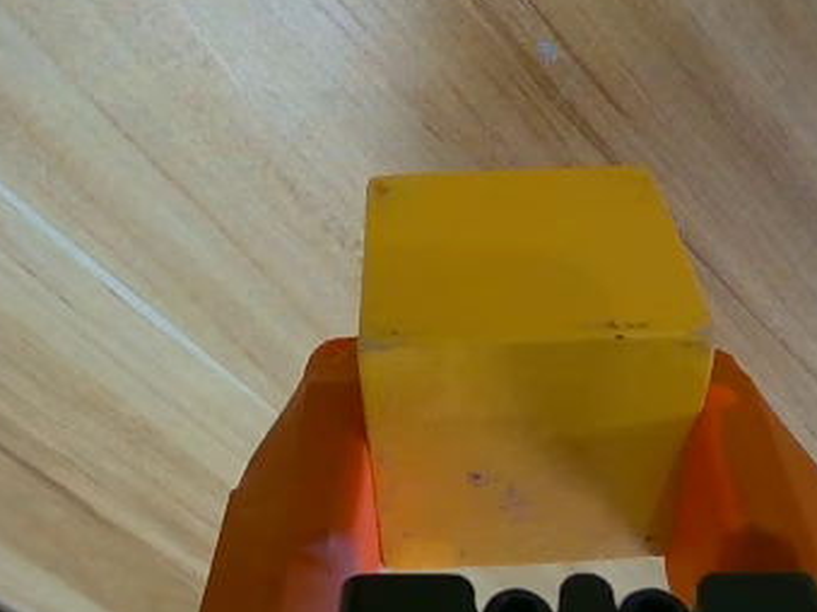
**How broad is the yellow cube in cm?**
4 cm

**How far is the yellow cube from me, looking through this camera in cm?**
11 cm

